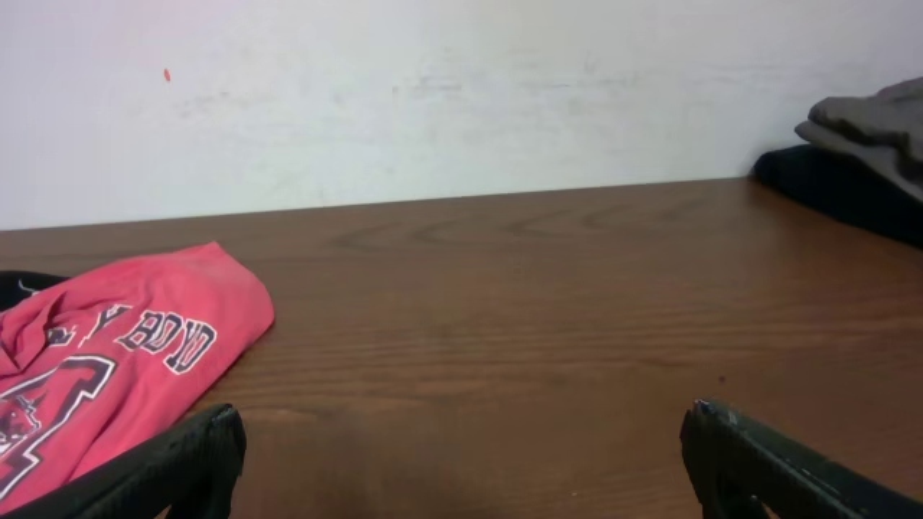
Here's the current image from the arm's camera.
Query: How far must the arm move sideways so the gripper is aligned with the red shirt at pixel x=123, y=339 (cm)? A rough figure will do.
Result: 26 centimetres to the left.
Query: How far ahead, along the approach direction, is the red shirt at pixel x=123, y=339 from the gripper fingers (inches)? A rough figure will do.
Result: 9 inches.
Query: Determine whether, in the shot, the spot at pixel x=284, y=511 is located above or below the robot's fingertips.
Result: Below.
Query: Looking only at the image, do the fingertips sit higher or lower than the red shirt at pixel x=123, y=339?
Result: Lower.
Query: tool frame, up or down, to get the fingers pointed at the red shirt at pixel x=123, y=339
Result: Down.
